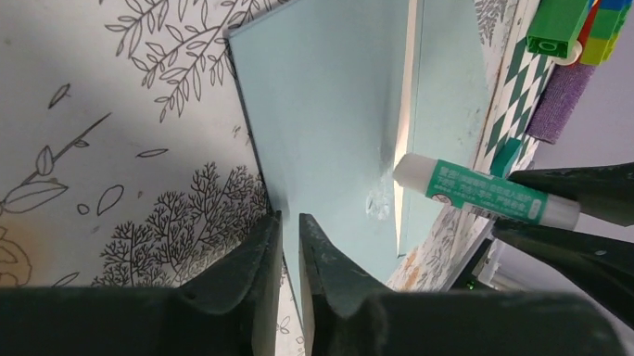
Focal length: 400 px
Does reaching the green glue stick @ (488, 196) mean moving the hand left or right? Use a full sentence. To bring the tool in line with the green glue stick @ (488, 196), nudge it right.
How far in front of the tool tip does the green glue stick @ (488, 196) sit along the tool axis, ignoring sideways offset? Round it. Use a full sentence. Along the tool axis, the green glue stick @ (488, 196) sits beyond the tool tip by 2 cm.
